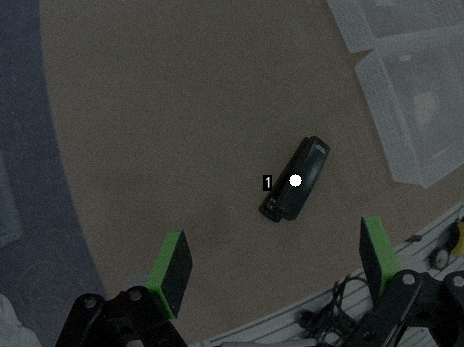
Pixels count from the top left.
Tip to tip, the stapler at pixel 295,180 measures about 12.0 centimetres.
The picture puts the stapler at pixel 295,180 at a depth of 37.7 centimetres.
